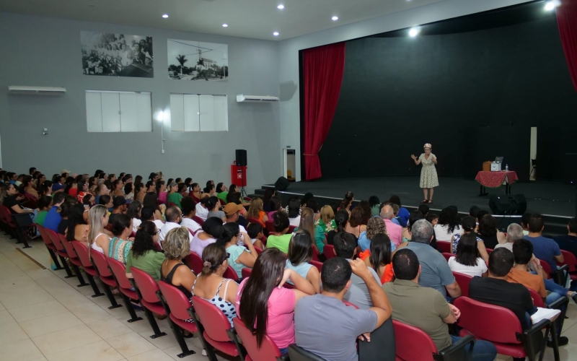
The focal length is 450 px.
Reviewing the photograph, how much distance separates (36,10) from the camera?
32.6ft

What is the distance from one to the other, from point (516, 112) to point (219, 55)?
859cm

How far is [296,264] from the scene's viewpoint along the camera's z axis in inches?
132

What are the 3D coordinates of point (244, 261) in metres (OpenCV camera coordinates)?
(-0.38, 0.71, 3.95)

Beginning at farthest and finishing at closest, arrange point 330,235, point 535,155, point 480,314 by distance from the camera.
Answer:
point 535,155
point 330,235
point 480,314

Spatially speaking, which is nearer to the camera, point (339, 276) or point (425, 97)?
point (339, 276)

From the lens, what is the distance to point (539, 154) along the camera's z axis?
1216 cm

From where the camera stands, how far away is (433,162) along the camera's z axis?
9391 millimetres

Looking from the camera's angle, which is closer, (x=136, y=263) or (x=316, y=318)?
(x=316, y=318)

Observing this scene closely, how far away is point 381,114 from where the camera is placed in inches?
566

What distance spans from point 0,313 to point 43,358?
138 centimetres

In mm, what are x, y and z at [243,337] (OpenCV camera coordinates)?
(-270, 940, 2713)

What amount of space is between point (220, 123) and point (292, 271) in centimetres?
1076

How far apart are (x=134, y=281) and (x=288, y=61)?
1068 centimetres

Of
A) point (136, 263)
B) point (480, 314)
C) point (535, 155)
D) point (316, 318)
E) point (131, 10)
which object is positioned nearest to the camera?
point (316, 318)

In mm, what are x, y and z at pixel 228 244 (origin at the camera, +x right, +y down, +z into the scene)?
(-544, 577, 4090)

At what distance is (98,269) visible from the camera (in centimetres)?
466

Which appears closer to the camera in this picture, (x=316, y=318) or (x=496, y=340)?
(x=316, y=318)

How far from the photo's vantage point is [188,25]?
11.7 m

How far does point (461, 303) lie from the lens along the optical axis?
3008 mm

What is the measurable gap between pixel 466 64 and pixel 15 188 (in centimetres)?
1208

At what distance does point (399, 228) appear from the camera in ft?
16.2

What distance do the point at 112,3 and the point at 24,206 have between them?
4.53 metres
